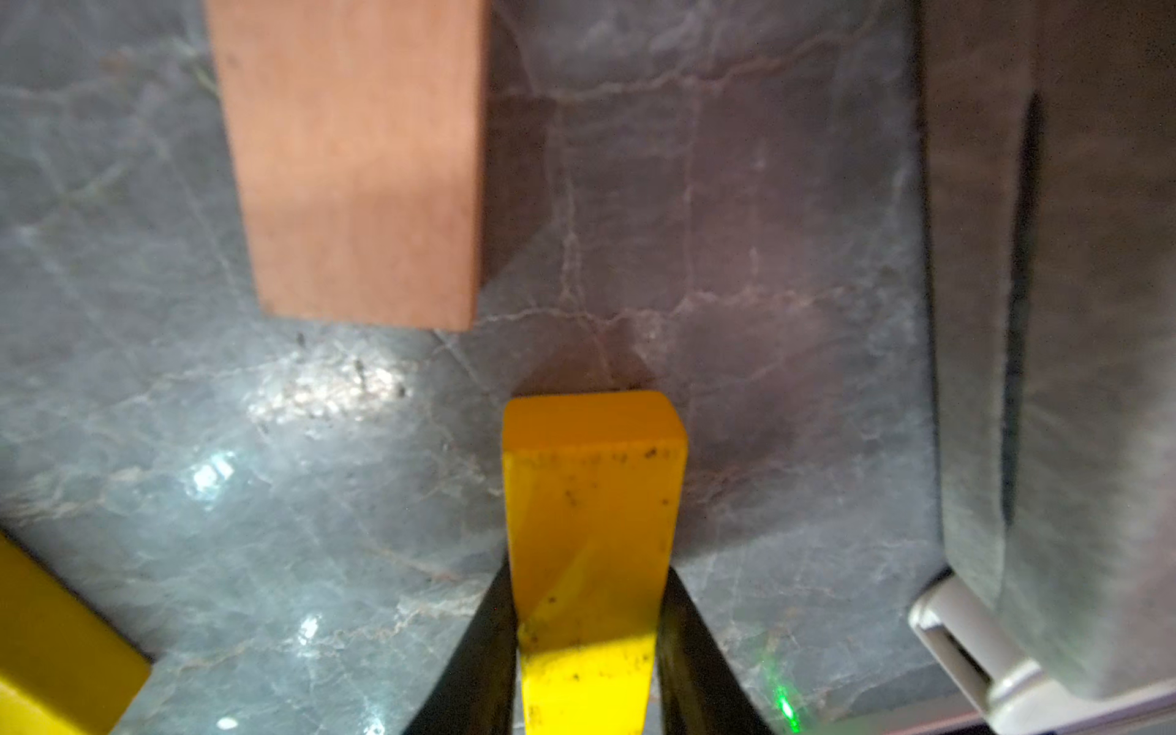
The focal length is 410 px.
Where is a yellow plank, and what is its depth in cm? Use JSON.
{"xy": [92, 664], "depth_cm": 8.0}
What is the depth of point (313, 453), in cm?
7.6
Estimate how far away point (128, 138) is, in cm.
5.4
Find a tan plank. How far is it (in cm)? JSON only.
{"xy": [353, 85], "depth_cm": 4.2}
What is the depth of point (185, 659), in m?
0.09
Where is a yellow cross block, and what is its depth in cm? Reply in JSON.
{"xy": [594, 452], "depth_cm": 6.8}
